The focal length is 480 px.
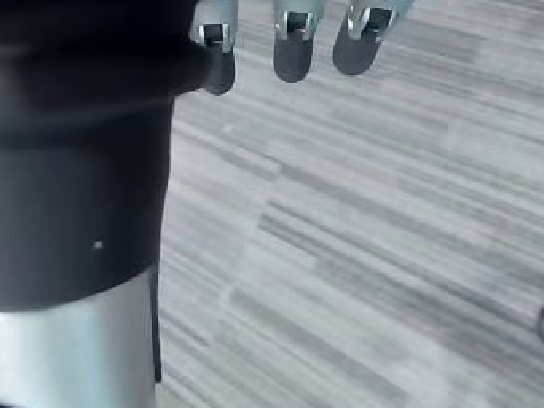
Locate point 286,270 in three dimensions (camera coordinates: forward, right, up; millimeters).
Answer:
(691, 19, -95)

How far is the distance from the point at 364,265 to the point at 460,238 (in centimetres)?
12.0

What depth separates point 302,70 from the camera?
196 millimetres

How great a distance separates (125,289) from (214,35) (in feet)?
0.358

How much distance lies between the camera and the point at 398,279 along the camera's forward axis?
626 mm

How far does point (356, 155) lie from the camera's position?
0.660 meters

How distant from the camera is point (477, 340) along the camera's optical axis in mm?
587

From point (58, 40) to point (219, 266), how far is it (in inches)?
27.78

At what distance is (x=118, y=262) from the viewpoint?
2.31 inches

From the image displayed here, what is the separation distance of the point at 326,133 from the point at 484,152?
0.199 metres

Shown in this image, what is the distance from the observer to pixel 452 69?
62.1 centimetres

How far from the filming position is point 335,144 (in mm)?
674

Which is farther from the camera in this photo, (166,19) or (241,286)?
(241,286)

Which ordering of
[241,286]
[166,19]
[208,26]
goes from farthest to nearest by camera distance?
[241,286], [208,26], [166,19]

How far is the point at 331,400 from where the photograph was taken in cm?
64.9

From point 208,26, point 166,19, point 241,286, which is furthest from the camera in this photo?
point 241,286

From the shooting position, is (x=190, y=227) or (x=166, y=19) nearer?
(x=166, y=19)

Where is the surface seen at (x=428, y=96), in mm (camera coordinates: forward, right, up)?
(628, 197, 137)

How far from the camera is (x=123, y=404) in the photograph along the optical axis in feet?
0.197

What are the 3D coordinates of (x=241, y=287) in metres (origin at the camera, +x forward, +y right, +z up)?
(0.719, -0.046, -0.125)

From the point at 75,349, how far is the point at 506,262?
0.603 m

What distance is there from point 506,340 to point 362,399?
0.186 meters

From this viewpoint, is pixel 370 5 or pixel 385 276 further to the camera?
pixel 385 276
